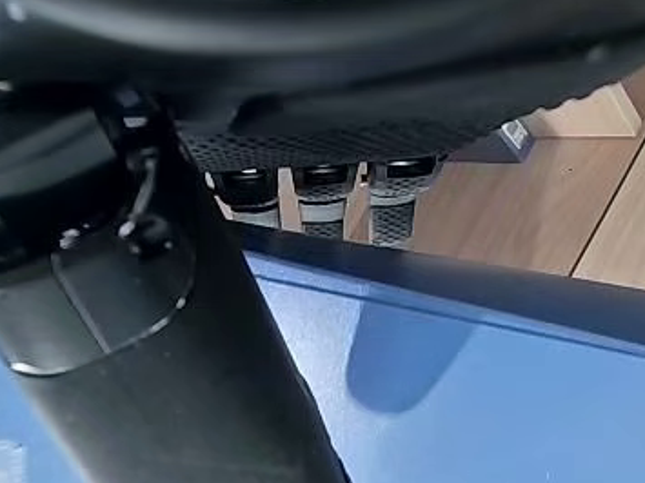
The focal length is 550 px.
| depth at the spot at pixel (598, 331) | 0.13 metres |
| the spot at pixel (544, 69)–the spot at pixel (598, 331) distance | 0.09 metres |
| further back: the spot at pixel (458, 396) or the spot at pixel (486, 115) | the spot at pixel (458, 396) |
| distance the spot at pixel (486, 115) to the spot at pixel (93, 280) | 0.05 metres |
